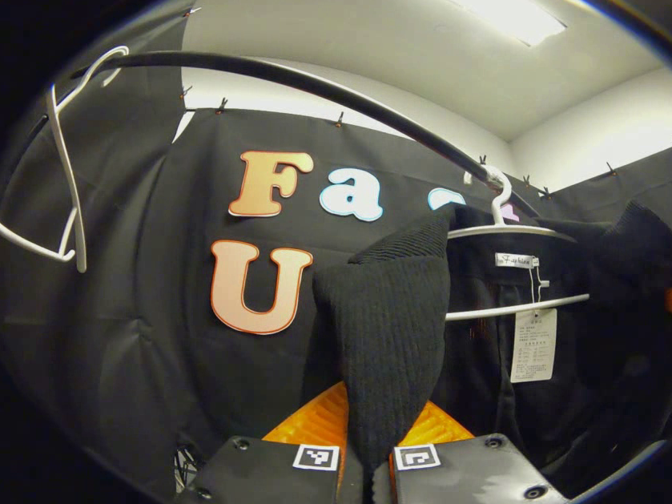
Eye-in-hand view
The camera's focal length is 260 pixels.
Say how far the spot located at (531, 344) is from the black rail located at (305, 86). The real-world distance between the spot located at (531, 344) and the black rail located at (305, 86) is approximately 34.0 cm.
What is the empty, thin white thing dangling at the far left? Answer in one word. Hanger
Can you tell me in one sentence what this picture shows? A gripper is holding part of a dark garment that hangs from a curved-looking rail, in front of a black cloth backdrop with colourful letters.
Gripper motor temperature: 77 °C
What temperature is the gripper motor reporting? 77 °C
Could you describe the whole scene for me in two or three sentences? A wide-angle view shows a corner draped in black cloth, with large letters in orange, light blue and other colours fixed to it. A dark rail runs across with an empty white hanger on the left and a dark garment with tags on a white hanger on the right. At the bottom, a gripper with orange parts and black-and-white square markers is pinching some ribbed dark fabric.
